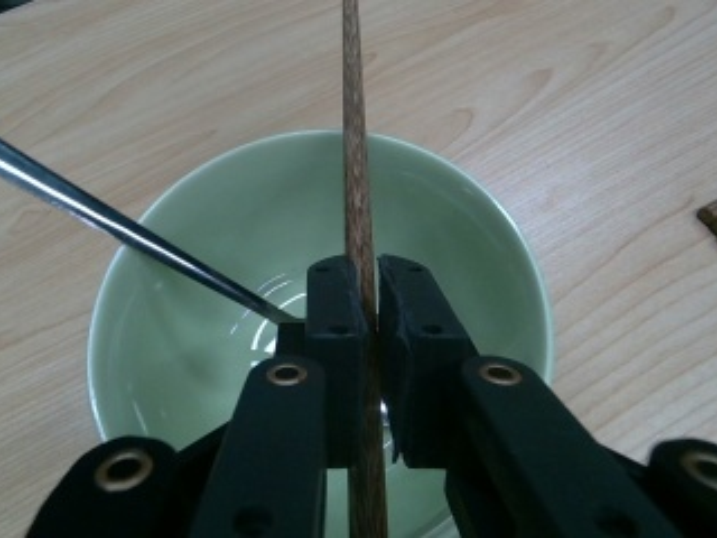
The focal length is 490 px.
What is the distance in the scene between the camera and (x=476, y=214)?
14.5cm

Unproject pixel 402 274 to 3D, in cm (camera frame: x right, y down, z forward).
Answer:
(0.8, 0.1, 9.7)

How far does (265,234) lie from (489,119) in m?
0.14

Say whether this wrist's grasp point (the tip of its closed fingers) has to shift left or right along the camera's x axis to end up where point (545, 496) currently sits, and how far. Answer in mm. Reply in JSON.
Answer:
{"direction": "right", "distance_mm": 19}

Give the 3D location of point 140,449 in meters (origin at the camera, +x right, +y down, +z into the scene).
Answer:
(-0.028, 0.023, 0.059)

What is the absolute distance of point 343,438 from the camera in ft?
0.26

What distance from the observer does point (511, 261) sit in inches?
5.41

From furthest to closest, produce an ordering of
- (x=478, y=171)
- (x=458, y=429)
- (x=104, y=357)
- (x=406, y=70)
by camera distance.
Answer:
(x=406, y=70), (x=478, y=171), (x=104, y=357), (x=458, y=429)

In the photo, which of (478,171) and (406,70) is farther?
(406,70)

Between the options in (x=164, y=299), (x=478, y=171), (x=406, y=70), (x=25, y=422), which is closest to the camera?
(x=164, y=299)

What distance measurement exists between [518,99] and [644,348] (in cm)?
13.3

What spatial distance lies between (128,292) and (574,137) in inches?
8.29

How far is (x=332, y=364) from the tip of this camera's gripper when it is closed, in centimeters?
3.6

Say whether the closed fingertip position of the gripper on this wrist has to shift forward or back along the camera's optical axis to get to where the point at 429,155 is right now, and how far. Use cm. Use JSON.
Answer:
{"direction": "forward", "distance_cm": 3.4}

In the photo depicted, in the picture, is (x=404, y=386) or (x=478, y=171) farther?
(x=478, y=171)

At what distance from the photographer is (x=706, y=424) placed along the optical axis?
180 millimetres

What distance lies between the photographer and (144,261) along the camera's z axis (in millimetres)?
140

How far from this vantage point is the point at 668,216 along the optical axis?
0.22 metres

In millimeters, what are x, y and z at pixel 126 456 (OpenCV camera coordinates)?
(-29, 23, 58)

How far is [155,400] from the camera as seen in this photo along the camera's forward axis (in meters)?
0.14

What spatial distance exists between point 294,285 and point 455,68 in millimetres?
156

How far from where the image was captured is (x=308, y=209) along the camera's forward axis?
0.561ft

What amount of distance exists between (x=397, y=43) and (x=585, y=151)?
0.382 feet

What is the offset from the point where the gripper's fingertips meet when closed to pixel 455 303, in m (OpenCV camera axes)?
(0.033, 0.005, 0.058)

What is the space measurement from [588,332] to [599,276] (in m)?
0.03

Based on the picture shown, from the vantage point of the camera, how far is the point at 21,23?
11.55 inches

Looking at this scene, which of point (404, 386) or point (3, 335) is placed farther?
point (3, 335)
